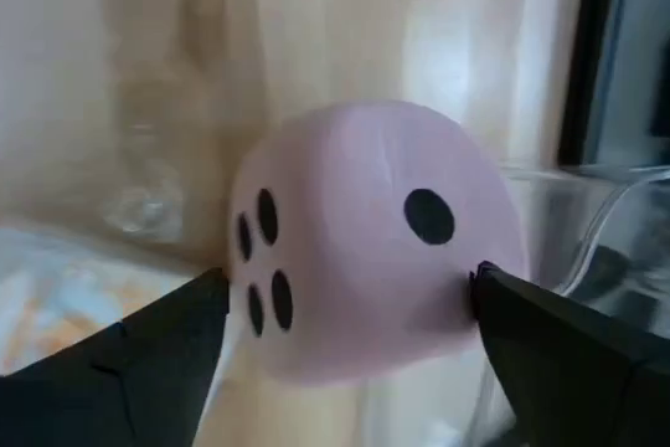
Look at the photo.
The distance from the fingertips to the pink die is 0.020m.
